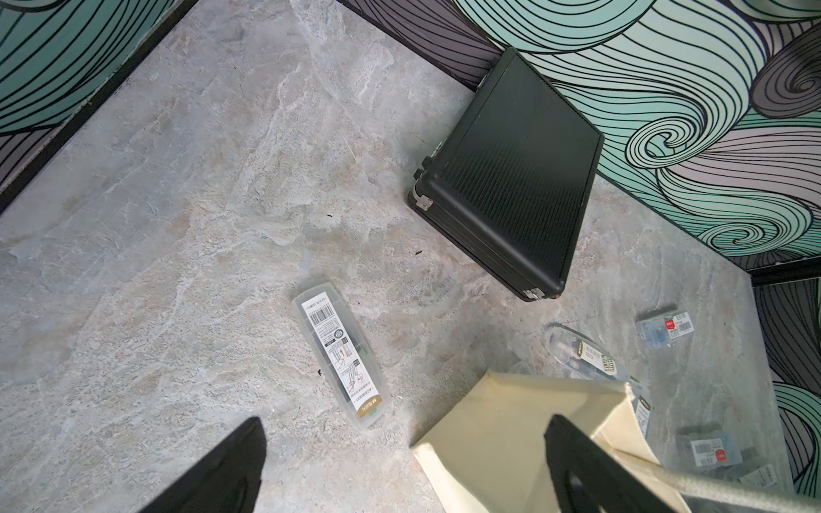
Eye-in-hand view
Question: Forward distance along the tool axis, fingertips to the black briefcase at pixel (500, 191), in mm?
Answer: 281

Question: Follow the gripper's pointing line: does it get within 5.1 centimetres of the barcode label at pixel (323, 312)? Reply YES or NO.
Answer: NO

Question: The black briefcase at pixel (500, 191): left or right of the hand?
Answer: right

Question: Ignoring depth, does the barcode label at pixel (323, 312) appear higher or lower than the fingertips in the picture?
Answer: higher

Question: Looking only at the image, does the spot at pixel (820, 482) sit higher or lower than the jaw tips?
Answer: lower

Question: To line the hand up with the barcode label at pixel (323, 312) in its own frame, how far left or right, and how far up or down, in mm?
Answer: left 77, down 76

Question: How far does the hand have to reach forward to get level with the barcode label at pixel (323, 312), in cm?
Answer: 16.2

